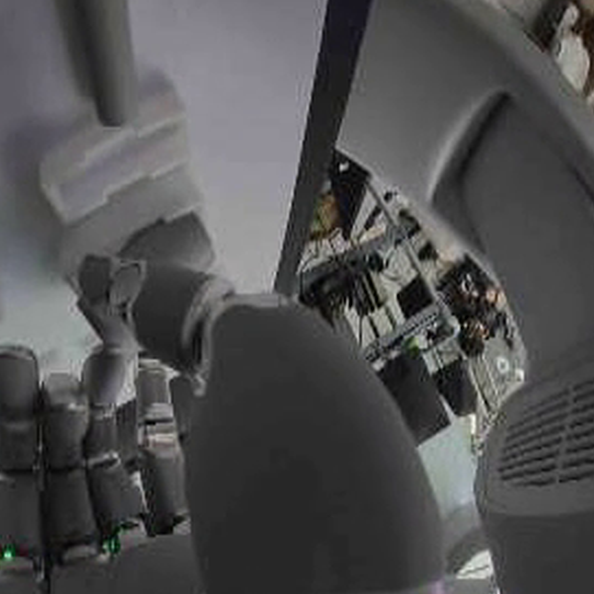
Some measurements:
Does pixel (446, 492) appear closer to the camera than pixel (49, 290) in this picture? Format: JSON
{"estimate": false}

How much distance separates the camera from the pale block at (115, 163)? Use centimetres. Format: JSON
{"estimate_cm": 9.5}

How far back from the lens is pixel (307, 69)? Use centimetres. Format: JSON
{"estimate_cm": 12.5}

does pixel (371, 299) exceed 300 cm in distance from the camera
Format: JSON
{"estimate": false}

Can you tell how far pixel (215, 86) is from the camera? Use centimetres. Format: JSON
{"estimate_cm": 10.4}

